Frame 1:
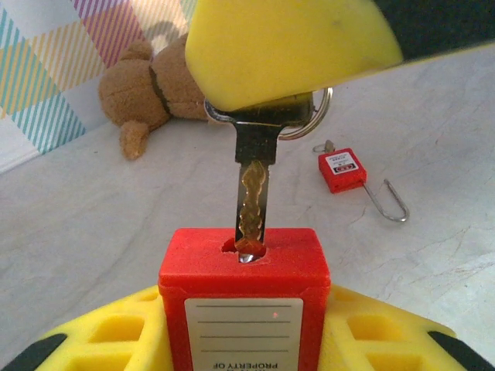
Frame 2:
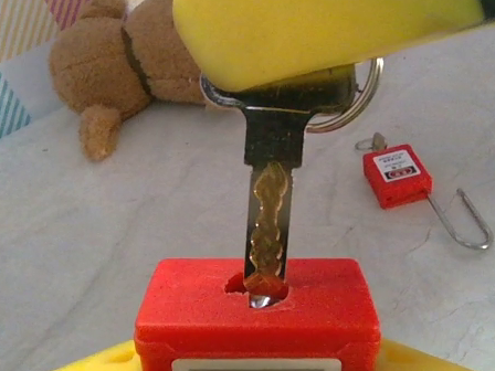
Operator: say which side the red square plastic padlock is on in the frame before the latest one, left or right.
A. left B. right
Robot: B.
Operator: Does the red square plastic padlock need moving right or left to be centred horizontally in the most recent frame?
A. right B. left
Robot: B.
